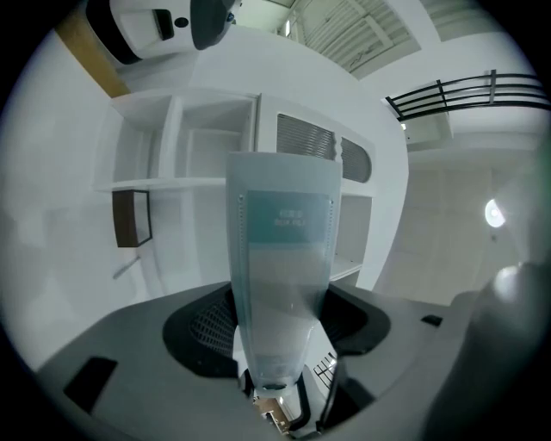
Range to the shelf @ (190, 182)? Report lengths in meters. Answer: 0.302 m.
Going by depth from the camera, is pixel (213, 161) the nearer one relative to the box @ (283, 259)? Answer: No.
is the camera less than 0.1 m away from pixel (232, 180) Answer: Yes.
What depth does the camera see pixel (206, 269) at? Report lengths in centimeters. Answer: 55.6 cm.
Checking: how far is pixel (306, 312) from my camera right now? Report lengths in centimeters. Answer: 7.2 cm.
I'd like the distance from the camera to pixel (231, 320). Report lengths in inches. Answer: 2.8 in.
